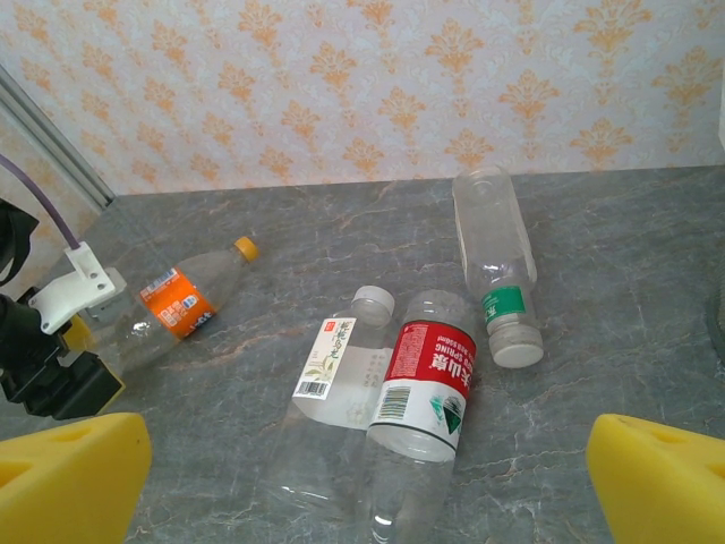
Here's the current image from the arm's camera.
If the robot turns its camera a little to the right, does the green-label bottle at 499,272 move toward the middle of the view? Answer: yes
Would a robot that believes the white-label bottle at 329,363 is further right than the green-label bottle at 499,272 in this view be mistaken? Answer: yes
